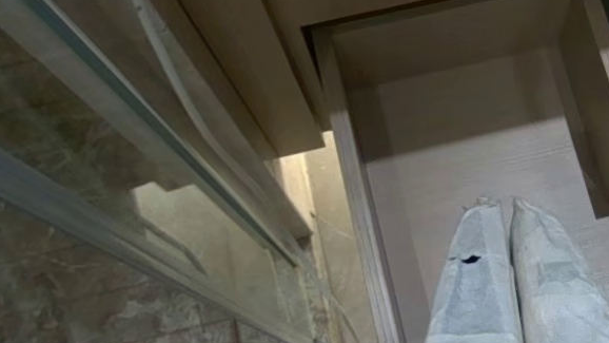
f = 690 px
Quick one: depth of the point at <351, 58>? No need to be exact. 0.70 m.
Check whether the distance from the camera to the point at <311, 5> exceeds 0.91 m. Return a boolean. False
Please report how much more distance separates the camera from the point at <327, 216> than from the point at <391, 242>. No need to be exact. 0.30 m.
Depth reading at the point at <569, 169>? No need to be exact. 0.69 m.
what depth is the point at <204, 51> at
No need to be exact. 0.59 m.
